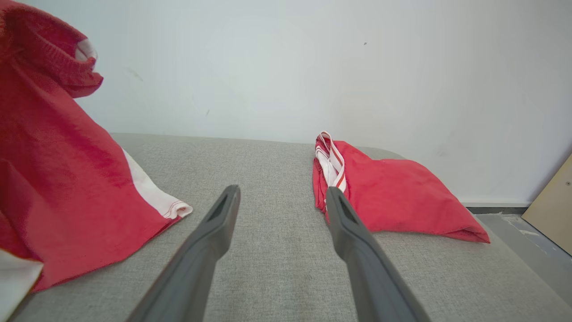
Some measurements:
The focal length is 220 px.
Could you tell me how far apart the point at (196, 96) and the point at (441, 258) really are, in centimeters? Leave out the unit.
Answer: 57.7
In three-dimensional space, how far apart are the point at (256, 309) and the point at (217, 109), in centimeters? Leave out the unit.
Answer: 51.1
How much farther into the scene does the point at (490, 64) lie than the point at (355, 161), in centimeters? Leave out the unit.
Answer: 24.5
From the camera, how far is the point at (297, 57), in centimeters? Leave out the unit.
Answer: 51.9
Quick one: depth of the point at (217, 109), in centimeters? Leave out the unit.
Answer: 56.5
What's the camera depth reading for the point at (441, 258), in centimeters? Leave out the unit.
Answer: 22.6
